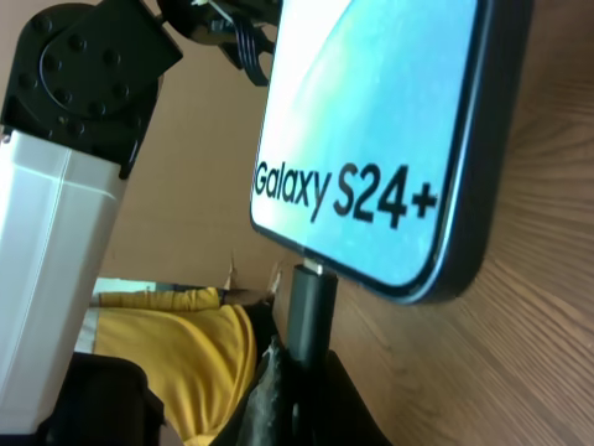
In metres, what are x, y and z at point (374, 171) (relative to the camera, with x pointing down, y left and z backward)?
(-0.008, -0.012, -0.061)

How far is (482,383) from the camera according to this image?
33.6 centimetres

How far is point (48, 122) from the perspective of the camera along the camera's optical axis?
0.21m

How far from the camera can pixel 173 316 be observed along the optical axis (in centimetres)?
90.9

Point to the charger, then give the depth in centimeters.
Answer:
(311, 304), 7.7 centimeters

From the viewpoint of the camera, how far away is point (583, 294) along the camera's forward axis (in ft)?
0.86

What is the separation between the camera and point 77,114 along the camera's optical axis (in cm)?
21.0

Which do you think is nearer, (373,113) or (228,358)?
(373,113)

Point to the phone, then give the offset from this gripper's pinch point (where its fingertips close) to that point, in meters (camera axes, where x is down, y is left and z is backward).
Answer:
(379, 124), offset (-0.049, -0.009, 0.034)

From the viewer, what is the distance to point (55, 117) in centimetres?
21.0

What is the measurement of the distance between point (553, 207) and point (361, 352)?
32.6 centimetres

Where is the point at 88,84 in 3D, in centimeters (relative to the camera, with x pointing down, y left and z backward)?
(-7.0, 10.5, -20.6)

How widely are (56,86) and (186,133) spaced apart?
585 millimetres

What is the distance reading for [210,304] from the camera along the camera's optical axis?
936mm

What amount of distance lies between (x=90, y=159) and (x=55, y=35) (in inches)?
2.43

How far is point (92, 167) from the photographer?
22.3 cm

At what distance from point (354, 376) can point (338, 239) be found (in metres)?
0.53

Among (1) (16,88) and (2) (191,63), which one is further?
(2) (191,63)

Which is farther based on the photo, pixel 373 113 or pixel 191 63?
pixel 191 63
